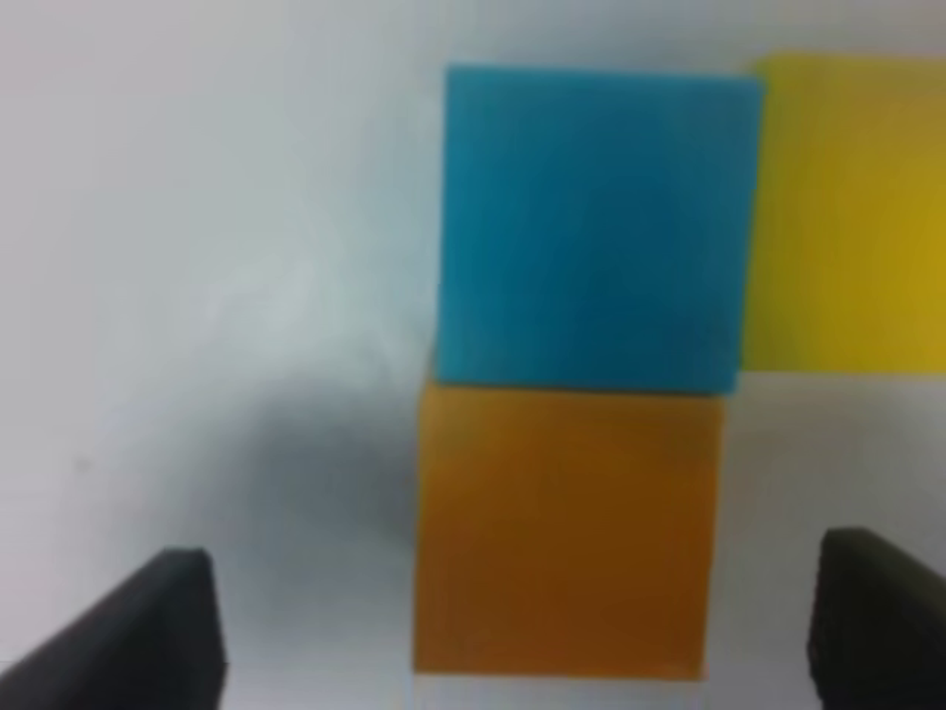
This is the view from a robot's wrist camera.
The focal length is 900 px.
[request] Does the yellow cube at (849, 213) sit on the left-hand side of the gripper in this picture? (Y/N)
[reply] N
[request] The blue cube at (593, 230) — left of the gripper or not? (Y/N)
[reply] N
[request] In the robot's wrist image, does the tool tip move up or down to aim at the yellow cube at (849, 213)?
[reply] up
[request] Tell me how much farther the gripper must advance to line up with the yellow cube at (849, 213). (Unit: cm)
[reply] approx. 2.1 cm
